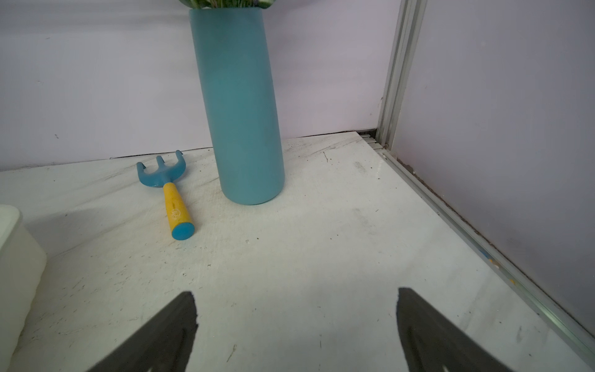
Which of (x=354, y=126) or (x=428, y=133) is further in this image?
(x=354, y=126)

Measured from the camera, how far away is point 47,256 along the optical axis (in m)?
0.246

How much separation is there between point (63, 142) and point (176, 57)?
0.266 m

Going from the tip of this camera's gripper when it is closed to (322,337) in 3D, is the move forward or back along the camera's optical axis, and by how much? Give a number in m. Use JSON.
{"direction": "forward", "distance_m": 0.083}

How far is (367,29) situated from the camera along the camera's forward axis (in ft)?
1.281

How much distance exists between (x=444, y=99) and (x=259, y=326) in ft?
1.345

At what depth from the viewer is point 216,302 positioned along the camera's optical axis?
7.98 inches

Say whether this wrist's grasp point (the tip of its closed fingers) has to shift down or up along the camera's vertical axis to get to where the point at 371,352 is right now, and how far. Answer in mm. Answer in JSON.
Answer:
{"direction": "down", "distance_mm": 79}

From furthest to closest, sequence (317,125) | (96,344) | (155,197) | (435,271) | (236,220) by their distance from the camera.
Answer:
(317,125) > (155,197) > (236,220) > (435,271) > (96,344)

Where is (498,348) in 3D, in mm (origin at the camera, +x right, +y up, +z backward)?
(167, -128, -170)

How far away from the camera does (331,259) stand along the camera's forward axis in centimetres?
23.6

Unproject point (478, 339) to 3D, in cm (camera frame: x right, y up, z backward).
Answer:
(15.5, -12.4, -17.6)

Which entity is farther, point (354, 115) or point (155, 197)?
point (354, 115)

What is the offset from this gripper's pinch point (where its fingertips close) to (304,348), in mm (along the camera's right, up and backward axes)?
(8, -79, -78)

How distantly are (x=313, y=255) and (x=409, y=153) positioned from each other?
0.335 meters

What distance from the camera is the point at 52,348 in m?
0.176

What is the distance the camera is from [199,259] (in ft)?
0.788

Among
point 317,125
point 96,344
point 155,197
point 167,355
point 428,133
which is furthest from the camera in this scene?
point 317,125

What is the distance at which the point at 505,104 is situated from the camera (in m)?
0.264

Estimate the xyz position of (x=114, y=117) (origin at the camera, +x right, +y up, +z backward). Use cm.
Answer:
(-32.8, 10.8, -37.9)

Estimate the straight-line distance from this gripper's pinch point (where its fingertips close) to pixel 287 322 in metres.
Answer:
0.115

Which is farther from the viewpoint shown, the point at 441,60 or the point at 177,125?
the point at 177,125

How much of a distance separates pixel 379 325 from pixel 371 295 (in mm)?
25

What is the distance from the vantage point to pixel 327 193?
0.325 m

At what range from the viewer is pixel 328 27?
37.7cm

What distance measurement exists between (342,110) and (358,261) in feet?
1.087

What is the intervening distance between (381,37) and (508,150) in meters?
0.281
